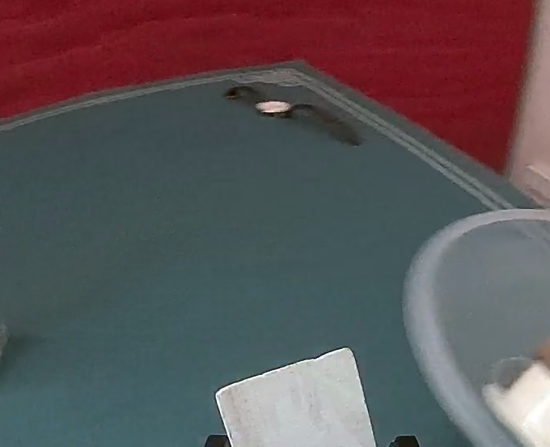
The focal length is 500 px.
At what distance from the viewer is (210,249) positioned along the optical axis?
312mm

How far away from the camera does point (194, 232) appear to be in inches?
12.94

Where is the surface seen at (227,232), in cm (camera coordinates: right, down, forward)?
(-3.1, 0.5, 33.0)

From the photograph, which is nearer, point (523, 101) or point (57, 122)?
point (57, 122)

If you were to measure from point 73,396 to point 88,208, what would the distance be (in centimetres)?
17.4

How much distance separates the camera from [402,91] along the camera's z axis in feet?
2.556

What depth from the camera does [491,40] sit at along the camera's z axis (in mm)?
803

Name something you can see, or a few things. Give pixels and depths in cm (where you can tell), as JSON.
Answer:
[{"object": "clear plastic bowl", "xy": [420, 285]}, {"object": "teal table", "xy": [153, 253], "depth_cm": 30.9}]

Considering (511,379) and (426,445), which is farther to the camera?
(511,379)

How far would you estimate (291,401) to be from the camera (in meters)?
0.094

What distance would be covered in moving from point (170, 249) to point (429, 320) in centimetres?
17.1

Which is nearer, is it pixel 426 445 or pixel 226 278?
pixel 426 445

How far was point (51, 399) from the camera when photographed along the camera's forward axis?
213 mm

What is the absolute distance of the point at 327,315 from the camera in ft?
0.863

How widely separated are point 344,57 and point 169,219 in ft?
1.549

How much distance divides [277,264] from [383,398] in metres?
0.113

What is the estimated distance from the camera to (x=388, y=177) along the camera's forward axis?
15.73 inches

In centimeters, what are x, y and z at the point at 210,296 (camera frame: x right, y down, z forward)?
(-3.6, 4.0, 27.5)
